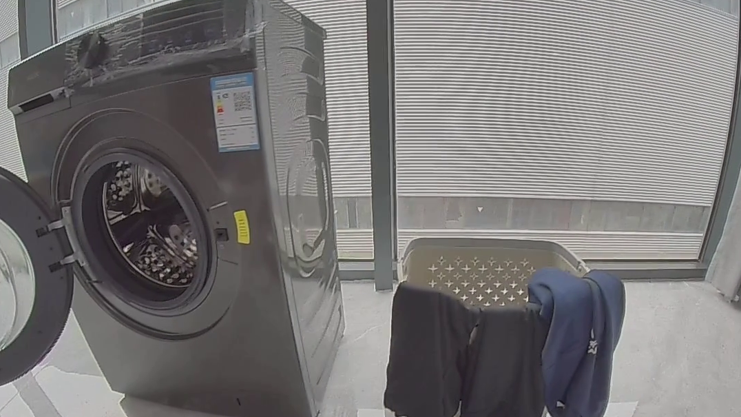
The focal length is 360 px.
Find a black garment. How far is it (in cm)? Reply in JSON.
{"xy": [432, 325], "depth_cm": 60.2}
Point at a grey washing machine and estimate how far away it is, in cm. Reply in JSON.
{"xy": [170, 130], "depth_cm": 47.9}
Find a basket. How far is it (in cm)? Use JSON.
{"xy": [478, 270], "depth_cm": 85.0}
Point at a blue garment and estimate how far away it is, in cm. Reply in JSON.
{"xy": [583, 311], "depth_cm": 56.4}
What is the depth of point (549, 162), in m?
1.245
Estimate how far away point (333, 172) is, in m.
1.265
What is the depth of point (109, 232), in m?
0.646
